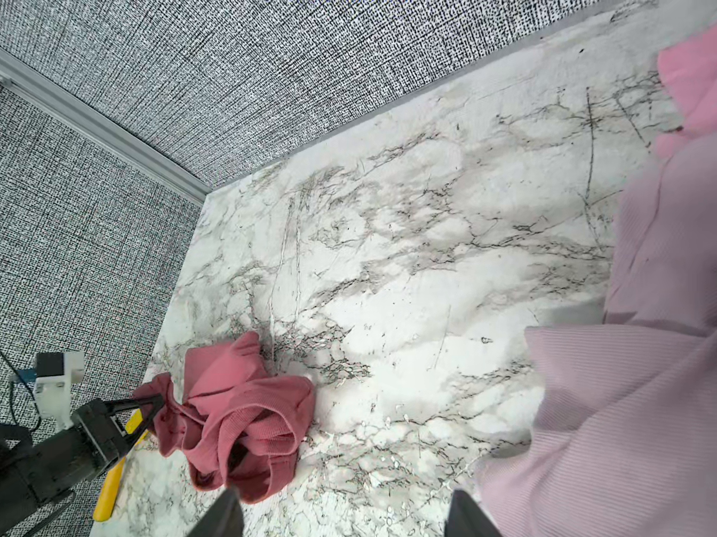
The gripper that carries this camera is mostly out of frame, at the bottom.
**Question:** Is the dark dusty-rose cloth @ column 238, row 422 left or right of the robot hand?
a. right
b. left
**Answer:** b. left

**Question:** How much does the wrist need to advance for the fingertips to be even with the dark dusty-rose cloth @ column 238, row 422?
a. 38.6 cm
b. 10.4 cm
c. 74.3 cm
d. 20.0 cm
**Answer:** d. 20.0 cm

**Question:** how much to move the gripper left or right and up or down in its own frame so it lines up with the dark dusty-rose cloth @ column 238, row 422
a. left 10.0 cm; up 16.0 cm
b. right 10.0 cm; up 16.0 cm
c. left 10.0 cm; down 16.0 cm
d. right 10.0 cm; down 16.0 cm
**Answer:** c. left 10.0 cm; down 16.0 cm

